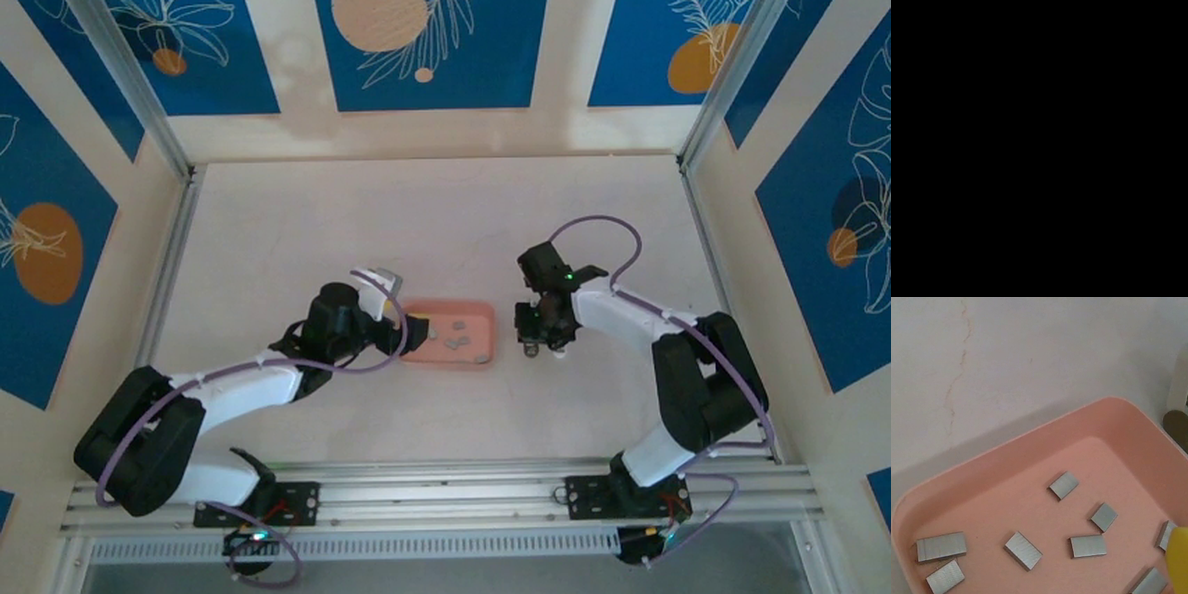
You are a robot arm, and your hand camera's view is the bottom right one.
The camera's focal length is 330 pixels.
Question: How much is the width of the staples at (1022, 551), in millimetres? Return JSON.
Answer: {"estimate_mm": 13}

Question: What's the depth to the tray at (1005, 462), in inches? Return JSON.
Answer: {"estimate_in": 8.0}

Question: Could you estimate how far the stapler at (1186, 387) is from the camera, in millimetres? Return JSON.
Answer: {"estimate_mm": 260}

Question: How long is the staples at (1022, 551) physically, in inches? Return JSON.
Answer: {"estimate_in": 0.8}

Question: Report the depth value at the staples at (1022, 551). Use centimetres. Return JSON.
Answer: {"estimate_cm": 19.2}

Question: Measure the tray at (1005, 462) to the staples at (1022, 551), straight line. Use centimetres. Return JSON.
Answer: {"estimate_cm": 5.4}

